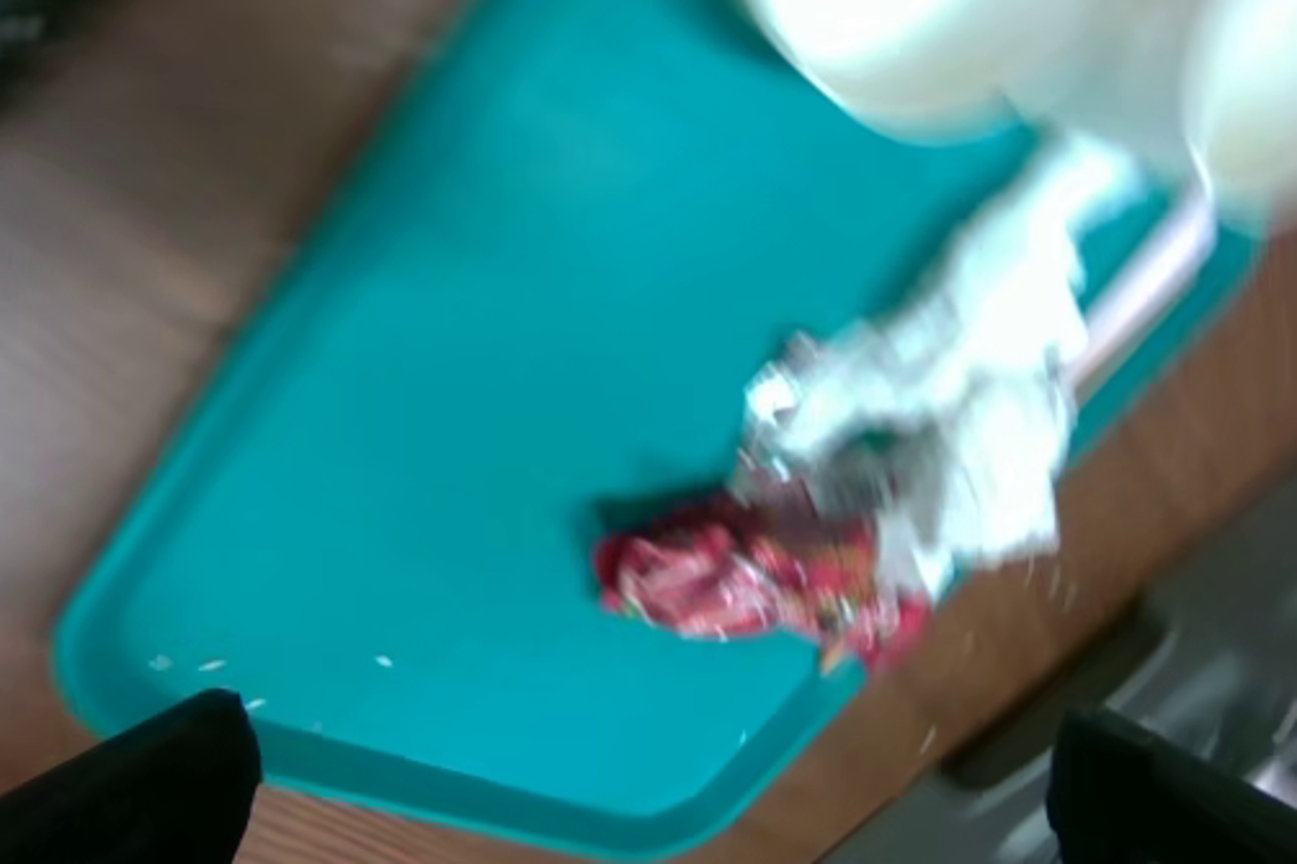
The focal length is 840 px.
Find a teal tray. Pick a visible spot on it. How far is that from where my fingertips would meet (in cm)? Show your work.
Where the fingertips would meet: pixel (646, 734), depth ≈ 9.5 cm
Teal tray: pixel (614, 212), depth ≈ 25.4 cm
Ahead = object depth - fingertip depth = 25.4 - 9.5 = 15.9 cm
Right of the fingertips ≈ -1.1 cm
Down from the fingertips ≈ -10.2 cm
Distance = √(ahead² + right² + down²) = √(15.9² + (-1.1)² + (-10.2)²) = 18.9 cm
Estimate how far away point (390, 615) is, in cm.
29.6
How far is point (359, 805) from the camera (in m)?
0.336
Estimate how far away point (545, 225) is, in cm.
24.9
